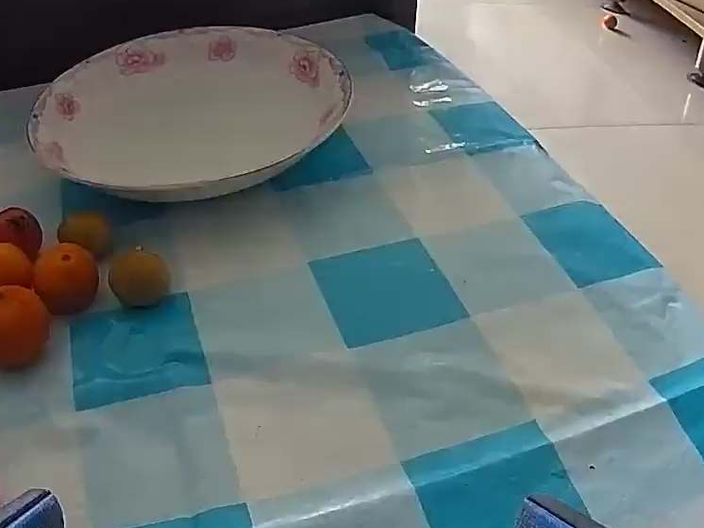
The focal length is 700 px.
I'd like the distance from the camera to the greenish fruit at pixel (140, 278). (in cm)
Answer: Maybe 29.4 cm.
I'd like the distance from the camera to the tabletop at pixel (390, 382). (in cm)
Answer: Maybe 26.7 cm.
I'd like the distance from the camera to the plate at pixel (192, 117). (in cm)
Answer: Maybe 39.6 cm.
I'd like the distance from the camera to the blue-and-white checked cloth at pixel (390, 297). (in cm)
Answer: Maybe 30.0 cm.
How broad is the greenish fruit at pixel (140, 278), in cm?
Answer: Maybe 2.8 cm.
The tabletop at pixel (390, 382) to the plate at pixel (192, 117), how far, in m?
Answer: The distance is about 0.217 m.
